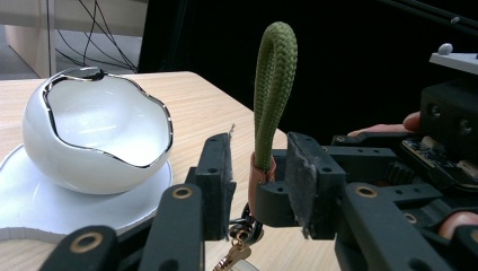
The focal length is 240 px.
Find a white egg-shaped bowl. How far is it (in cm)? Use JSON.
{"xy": [97, 125], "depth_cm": 27.7}
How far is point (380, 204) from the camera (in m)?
0.063
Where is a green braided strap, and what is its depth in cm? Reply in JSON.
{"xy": [277, 50], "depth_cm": 9.0}
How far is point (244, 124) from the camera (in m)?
0.510
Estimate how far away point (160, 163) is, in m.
0.249
